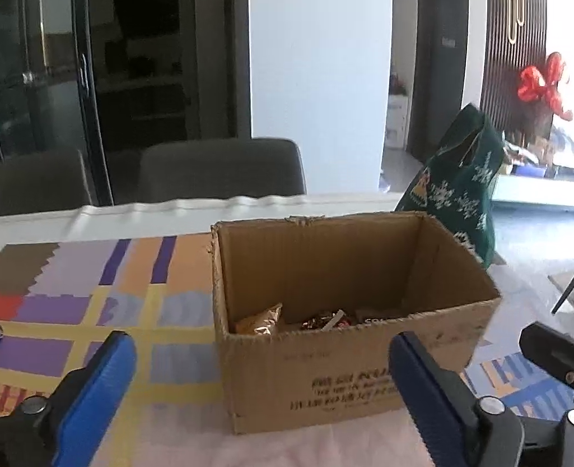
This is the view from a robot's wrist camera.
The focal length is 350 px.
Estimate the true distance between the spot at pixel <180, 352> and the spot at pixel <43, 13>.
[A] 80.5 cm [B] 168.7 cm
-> [B] 168.7 cm
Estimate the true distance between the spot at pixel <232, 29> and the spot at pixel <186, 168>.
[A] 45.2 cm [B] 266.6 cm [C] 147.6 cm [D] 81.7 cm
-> [D] 81.7 cm
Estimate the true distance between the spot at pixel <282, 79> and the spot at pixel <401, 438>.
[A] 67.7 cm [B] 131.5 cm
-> [B] 131.5 cm
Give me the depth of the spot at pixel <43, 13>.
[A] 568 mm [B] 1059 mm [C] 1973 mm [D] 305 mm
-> [B] 1059 mm
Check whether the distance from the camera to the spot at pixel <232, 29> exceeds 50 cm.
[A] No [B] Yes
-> [B] Yes
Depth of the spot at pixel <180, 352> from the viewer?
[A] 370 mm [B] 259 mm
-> [A] 370 mm
